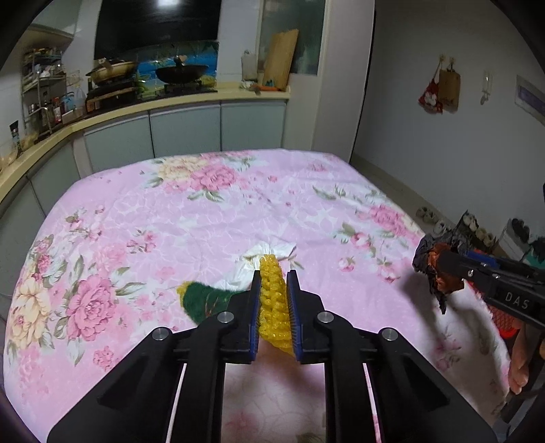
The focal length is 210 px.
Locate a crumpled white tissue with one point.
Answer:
[240, 275]

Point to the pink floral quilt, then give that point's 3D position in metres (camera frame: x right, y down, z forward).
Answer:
(170, 221), at (-0.132, -0.006, 0.251)

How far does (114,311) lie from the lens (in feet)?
0.479

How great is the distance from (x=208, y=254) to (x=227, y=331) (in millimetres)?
160

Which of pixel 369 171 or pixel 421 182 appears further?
pixel 369 171

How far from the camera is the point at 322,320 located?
7.1 centimetres

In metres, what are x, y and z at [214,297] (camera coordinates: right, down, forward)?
(-0.043, 0.052, 0.144)

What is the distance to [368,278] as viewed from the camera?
8.25 inches

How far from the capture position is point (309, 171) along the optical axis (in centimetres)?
39.2

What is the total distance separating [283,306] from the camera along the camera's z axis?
9.5cm

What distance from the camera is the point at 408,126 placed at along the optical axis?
159.9 cm

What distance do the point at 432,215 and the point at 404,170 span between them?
593mm

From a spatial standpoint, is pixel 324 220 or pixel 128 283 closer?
pixel 128 283

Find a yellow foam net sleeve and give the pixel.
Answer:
(273,300)

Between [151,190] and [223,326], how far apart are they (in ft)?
0.987

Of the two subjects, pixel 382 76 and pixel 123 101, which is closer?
pixel 123 101

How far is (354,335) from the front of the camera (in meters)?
0.062

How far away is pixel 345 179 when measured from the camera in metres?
0.388

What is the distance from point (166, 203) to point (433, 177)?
7.090 ft

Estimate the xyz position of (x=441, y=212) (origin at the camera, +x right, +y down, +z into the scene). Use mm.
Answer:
(1641, -134, 1540)
